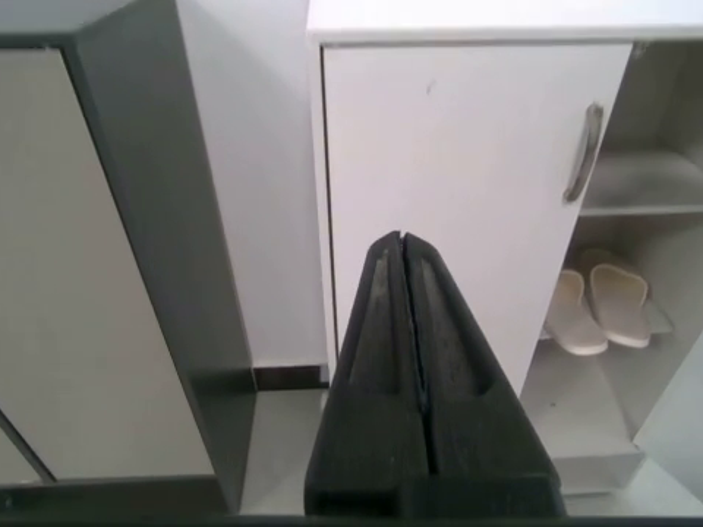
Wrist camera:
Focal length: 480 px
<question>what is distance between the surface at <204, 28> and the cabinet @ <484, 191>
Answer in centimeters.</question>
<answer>The Euclidean distance from the surface at <204, 28> to the cabinet @ <484, 191> measures 43.0 centimeters.</answer>
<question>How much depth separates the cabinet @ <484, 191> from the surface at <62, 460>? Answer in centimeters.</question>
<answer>The depth gap between the cabinet @ <484, 191> and the farther surface at <62, 460> is 25.6 centimeters.</answer>
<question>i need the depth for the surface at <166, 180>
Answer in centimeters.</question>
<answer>From where the picture was taken, the surface at <166, 180> is about 56.1 centimeters away.</answer>
